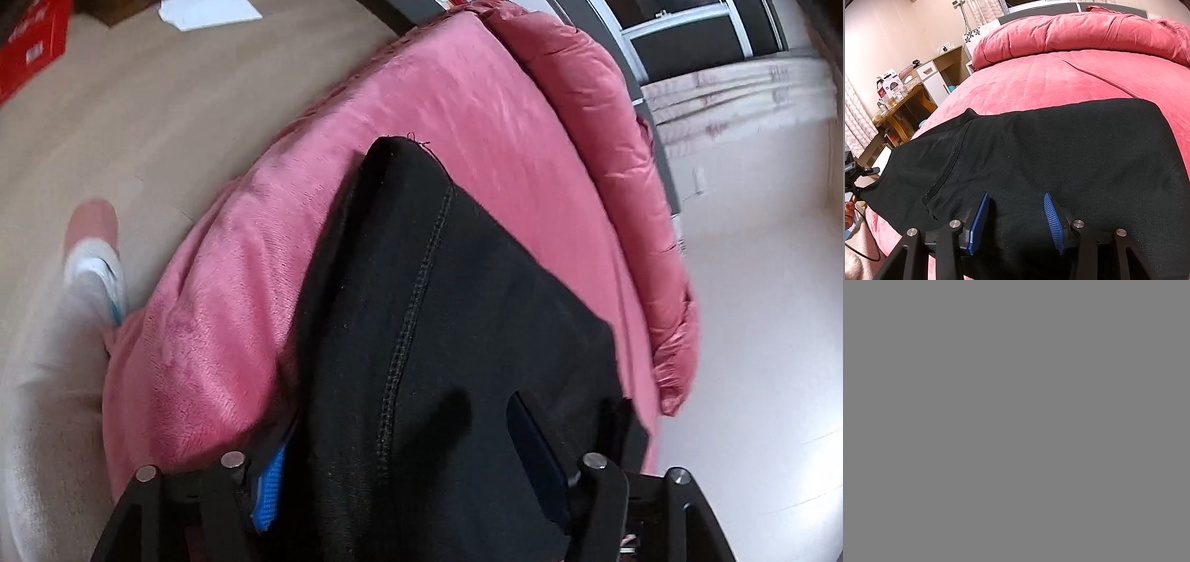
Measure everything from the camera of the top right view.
Checking the wooden table at (901, 103) against the pink bed at (1053, 84), the one with less depth is the pink bed.
Ranking point (1068, 167) and point (977, 129) by depth, the farther comes out as point (977, 129).
The camera's distance to the black pants at (1065, 156) comes out to 127 mm.
Of point (928, 81) and point (984, 143), the one with the larger depth is point (928, 81).
The direct distance between the black pants at (1065, 156) and point (1093, 146) works out to 27 mm.
The distance between the lens and point (1080, 162) is 118 mm.
The image puts point (1093, 146) at a depth of 122 mm.
